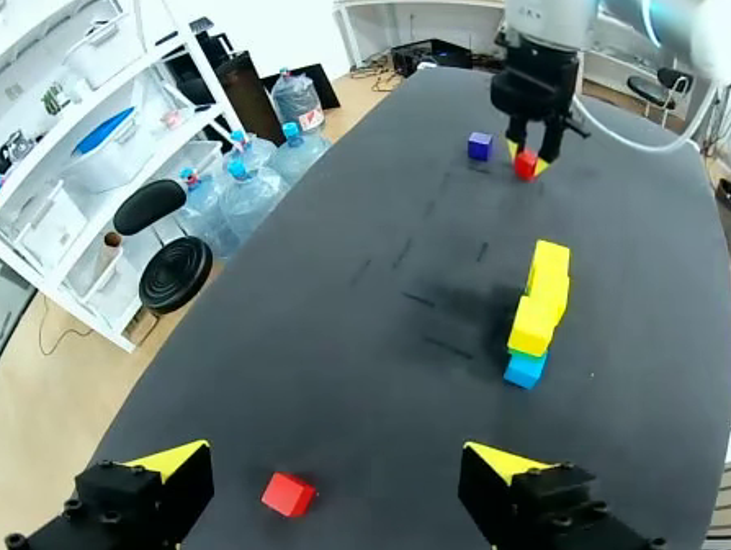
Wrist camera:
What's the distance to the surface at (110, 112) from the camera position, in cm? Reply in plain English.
About 120 centimeters.
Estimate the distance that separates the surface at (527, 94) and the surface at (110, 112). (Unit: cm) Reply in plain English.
About 177 centimeters, straight-line.
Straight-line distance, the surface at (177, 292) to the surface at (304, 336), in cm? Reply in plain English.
82 centimeters or so.
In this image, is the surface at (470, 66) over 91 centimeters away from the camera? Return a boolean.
true
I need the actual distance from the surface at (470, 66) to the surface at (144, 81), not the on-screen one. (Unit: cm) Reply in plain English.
Roughly 214 centimeters.
